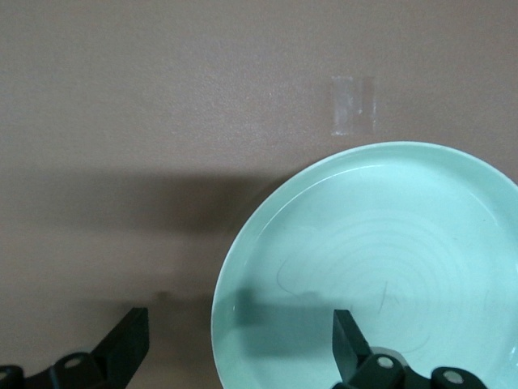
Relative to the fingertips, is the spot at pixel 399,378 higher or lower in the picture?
lower
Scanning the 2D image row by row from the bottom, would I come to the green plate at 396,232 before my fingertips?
no
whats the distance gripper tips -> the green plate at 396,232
0.094 metres
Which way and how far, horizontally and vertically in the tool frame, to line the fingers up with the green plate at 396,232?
right 0.083 metres, then up 0.043 metres
